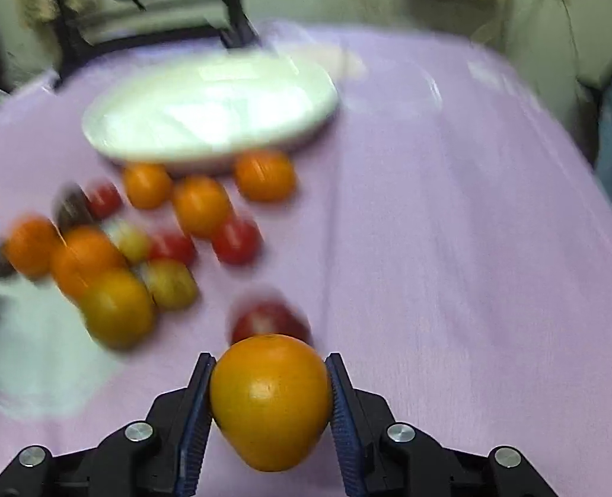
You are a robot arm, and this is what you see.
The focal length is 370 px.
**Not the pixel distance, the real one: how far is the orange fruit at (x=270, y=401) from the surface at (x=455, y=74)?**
19.2 in

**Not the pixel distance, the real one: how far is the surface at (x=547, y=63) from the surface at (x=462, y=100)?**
36.6 in

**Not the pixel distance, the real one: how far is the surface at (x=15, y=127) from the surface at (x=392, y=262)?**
21.4 in

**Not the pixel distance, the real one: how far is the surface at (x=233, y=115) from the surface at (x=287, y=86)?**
3.1 in

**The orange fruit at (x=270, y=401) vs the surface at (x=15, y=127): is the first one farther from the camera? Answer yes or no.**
no

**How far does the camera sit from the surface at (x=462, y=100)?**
14.8 in

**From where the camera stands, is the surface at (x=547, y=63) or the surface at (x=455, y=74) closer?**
the surface at (x=455, y=74)

